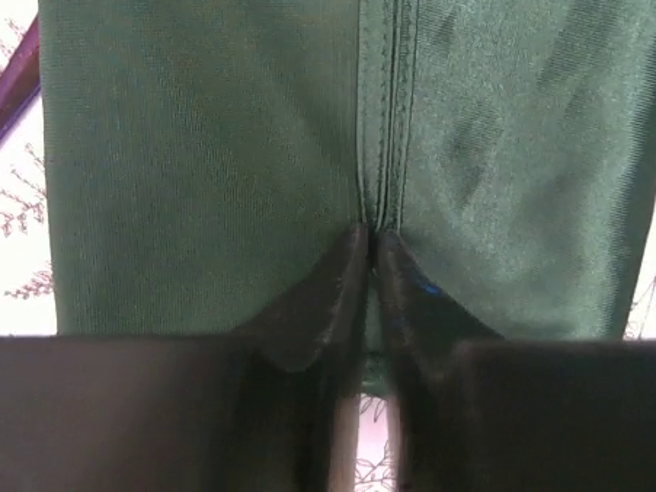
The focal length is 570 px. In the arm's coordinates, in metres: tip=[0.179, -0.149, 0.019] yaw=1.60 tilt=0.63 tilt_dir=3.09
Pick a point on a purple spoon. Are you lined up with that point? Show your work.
Purple spoon: pixel (15, 89)
Spot straight below the gripper: (371, 239)
Offset right in the picture ≈ -0.088 m
Offset up in the picture ≈ 0.040 m
Picture right, in the arm's axes = (cos(yaw), sin(yaw)) = (cos(1.60), sin(1.60)) = (-0.029, 1.000)
Picture up, in the arm's axes = (-sin(yaw), cos(yaw)) = (-1.000, -0.029)
Move = offset right · picture right + offset up · picture up = -0.088 · (-0.029, 1.000) + 0.040 · (-1.000, -0.029) = (-0.037, -0.089) m
New position = tip + move = (0.179, -0.149) + (-0.037, -0.089) = (0.142, -0.238) m
Distance to move = √((-0.037)² + (-0.089)²) = 0.096 m
Lined up (within 0.02 m)? 0.096 ≥ 0.02, so no
